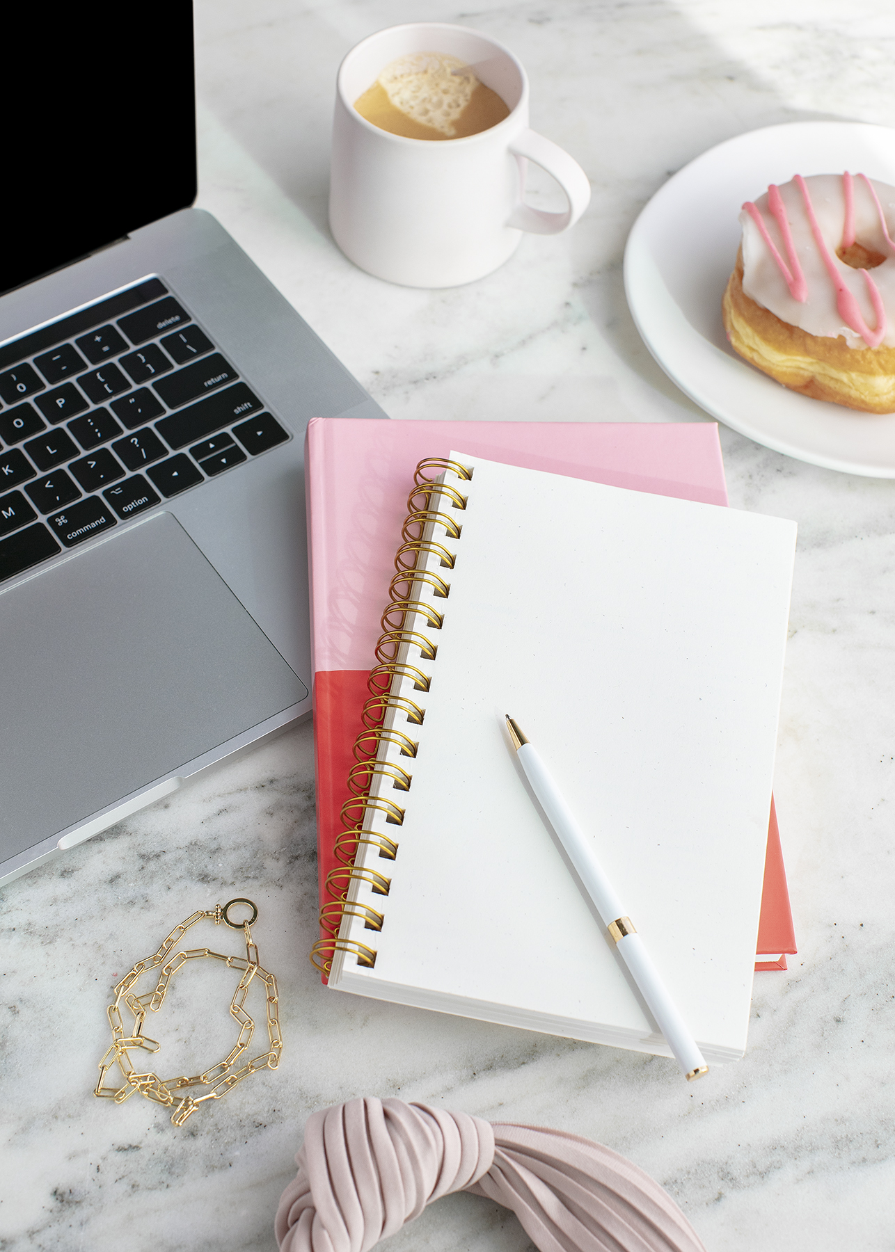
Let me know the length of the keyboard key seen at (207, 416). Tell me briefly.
The length of the keyboard key seen at (207, 416) is about 4.1 centimeters.
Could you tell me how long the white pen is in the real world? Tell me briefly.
The real-world length of the white pen comes to approximately 13.3 centimeters.
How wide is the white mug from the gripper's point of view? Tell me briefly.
The white mug is approximately 9.7 centimeters in width.
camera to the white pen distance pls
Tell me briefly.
The depth of the white pen is 46.7 centimeters.
